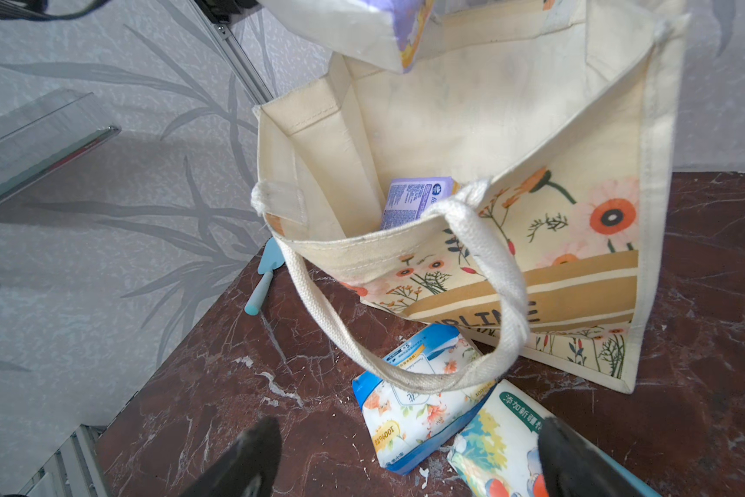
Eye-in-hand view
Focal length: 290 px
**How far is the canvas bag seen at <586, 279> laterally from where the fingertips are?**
right 0.130 metres

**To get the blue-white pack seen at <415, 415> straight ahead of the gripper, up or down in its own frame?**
down

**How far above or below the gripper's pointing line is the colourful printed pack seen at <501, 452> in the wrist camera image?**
down 0.152 metres

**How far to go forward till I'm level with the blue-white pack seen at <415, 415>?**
0.125 metres

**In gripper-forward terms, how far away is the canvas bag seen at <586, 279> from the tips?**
0.125 metres

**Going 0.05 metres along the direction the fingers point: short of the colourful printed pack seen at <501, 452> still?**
yes

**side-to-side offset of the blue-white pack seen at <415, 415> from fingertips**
right 0.006 metres

